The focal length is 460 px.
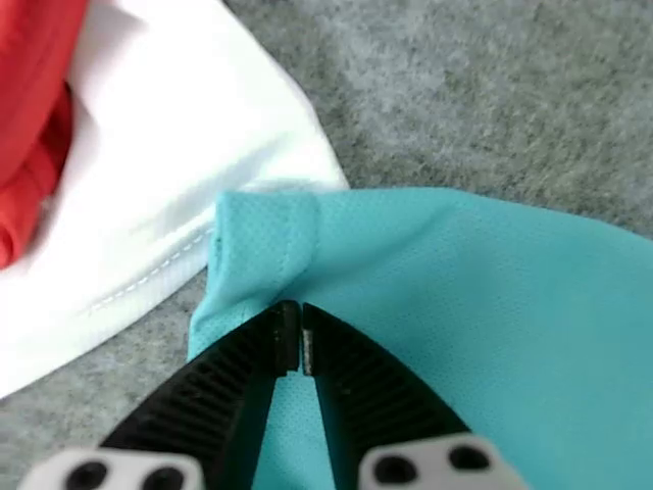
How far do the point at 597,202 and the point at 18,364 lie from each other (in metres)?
0.156

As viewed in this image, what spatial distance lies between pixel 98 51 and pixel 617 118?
123 mm

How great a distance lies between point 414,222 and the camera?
0.114 meters

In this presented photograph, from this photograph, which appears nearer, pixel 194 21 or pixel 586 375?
pixel 194 21

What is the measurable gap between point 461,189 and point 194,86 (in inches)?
2.71

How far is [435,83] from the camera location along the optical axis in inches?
4.38

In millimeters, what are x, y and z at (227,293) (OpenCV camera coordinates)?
(-22, 13, 114)

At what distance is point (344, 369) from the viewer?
99 millimetres

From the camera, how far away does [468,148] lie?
0.115 m

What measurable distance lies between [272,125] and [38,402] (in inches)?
3.95

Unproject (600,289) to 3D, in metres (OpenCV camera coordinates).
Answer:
(0.074, 0.013, 0.122)

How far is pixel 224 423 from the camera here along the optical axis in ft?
0.282

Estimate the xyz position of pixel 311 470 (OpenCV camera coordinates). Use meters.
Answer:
(-0.001, 0.065, 0.131)

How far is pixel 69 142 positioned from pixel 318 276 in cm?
6.5

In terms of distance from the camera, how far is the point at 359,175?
11.6cm

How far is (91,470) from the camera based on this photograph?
0.237 feet

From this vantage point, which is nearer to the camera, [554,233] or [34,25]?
[34,25]

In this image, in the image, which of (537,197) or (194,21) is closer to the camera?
(194,21)

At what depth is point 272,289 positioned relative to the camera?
0.117 m

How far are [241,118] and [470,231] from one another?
62 mm

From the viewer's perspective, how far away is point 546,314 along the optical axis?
12.4 cm
